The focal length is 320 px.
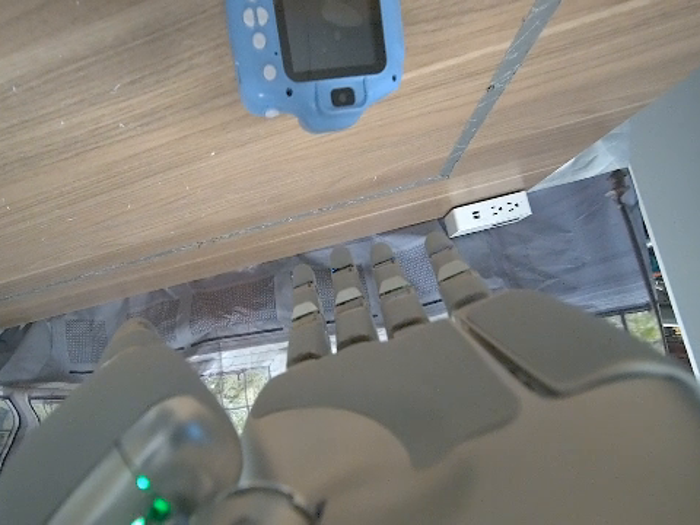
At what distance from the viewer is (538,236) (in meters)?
0.690

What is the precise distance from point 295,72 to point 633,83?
0.378m

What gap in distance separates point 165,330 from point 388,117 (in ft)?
2.221

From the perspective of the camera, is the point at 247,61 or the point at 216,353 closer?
the point at 247,61

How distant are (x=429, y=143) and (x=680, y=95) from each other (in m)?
1.596

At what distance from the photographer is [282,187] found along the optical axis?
0.368 meters

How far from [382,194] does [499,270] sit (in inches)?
13.27

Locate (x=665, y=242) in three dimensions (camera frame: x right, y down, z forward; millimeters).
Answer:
(1094, -61, 1297)

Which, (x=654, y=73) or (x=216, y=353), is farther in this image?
(x=216, y=353)

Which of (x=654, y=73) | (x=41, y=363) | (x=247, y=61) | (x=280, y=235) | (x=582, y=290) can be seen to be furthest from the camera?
(x=41, y=363)

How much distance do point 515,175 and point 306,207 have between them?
0.349 m

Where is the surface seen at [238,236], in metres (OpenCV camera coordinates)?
(-0.181, -0.038, 0.504)

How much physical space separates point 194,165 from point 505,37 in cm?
25.0

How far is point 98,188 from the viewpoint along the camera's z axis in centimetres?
26.7

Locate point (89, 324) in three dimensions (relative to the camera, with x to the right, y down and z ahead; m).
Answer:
(-0.673, 0.147, 0.756)

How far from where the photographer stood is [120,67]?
6.46 inches

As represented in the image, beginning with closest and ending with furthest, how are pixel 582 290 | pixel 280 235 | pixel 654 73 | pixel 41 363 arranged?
pixel 654 73, pixel 280 235, pixel 582 290, pixel 41 363

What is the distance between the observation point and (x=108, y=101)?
182 mm

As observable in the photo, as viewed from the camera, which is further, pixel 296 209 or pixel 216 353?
pixel 216 353

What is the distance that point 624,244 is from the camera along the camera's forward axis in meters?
0.646

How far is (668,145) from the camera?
137.0 centimetres

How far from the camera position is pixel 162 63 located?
170mm

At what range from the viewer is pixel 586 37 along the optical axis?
264 mm
